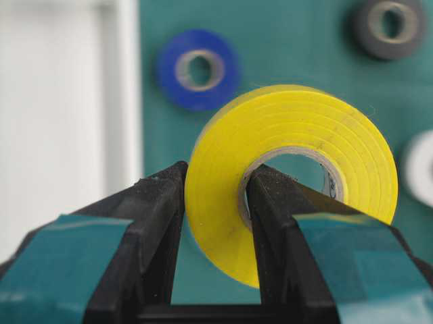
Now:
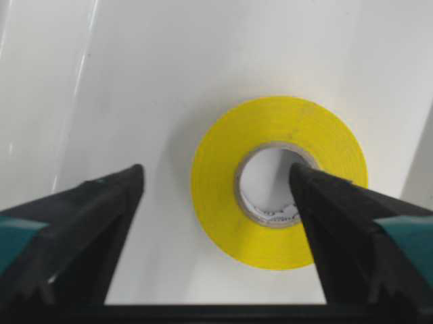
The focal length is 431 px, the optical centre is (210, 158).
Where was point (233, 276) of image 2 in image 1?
[40, 198]
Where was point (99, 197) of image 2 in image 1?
on the gripper
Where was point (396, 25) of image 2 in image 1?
[78, 64]
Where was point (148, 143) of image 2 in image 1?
out of view
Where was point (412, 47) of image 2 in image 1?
[89, 72]
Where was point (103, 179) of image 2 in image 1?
on the gripper
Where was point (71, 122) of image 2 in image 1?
out of view
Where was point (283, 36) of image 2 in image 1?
[30, 81]
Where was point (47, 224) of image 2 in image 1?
on the gripper
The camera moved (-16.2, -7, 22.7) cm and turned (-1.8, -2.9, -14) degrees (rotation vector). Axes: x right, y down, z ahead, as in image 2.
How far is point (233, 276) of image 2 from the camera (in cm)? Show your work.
In image 1: (40, 198)
Lens distortion: small
Corrected for the turn = (40, 198) rotated by (1.8, 2.9, 14) degrees = (62, 145)
Parallax in x = 62 - 233 = -171 px
Pixels from centre = 62 - 210 = -148 px
Depth = (focal length · move right - pixels from centre · move ahead) / parallax = (431 · (-16.2) - (-148) · 22.7) / (-171) = (-6982.2 - (-3359.6)) / (-171) = -3622.6 / (-171) = 21.2 cm
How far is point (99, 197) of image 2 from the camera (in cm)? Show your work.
In image 1: it moves with the camera, so can't triangulate
Depth ≈ 12.0 cm
